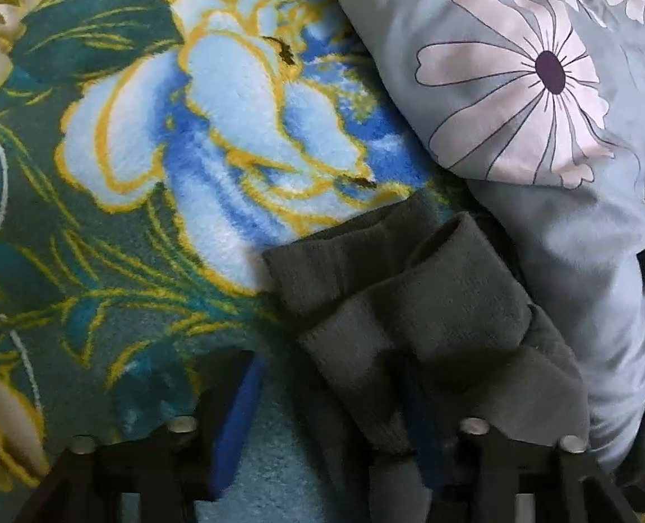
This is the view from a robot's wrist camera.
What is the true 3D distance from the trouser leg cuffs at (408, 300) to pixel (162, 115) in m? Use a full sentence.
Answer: From the trouser leg cuffs at (408, 300) to pixel (162, 115) it is 0.127 m.
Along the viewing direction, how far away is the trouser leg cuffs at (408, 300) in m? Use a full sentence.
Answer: Measured from the camera, the trouser leg cuffs at (408, 300) are 0.115 m away.
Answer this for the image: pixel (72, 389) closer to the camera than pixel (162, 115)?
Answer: yes
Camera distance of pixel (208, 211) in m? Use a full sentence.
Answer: Judging by eye, pixel (208, 211) is 0.133 m from the camera.
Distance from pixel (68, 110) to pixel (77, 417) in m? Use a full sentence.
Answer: The real-world distance between pixel (77, 417) and pixel (68, 110) is approximately 0.131 m.
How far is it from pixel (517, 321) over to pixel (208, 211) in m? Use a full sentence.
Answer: The 3D distance between pixel (517, 321) and pixel (208, 211) comes to 0.130 m.
